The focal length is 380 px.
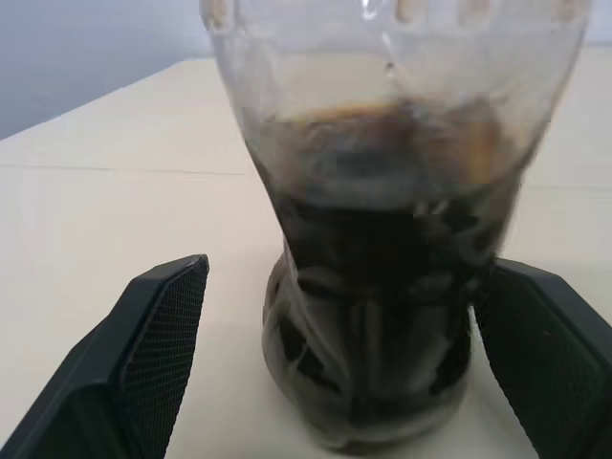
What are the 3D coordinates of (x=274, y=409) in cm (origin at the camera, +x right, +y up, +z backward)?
(-0.8, -4.4, -9.3)

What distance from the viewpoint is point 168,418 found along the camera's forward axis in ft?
0.235

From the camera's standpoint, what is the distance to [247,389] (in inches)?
3.64

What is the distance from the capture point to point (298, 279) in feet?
0.242

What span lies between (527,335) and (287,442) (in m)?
0.058

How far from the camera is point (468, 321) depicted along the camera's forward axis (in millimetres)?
83

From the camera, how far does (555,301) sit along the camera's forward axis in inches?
2.69

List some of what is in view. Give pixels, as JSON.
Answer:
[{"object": "dark drink", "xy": [383, 287]}]

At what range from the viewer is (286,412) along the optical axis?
3.68 inches

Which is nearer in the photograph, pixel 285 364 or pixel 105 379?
pixel 105 379

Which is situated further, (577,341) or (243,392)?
(243,392)

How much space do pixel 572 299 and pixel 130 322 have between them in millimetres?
80

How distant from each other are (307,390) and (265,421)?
18 millimetres

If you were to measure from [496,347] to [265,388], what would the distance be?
5.5 centimetres

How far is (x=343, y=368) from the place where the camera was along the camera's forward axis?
0.075m

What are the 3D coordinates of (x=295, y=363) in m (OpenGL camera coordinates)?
(-0.002, -0.028, -0.081)

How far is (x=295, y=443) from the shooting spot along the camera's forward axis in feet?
0.289
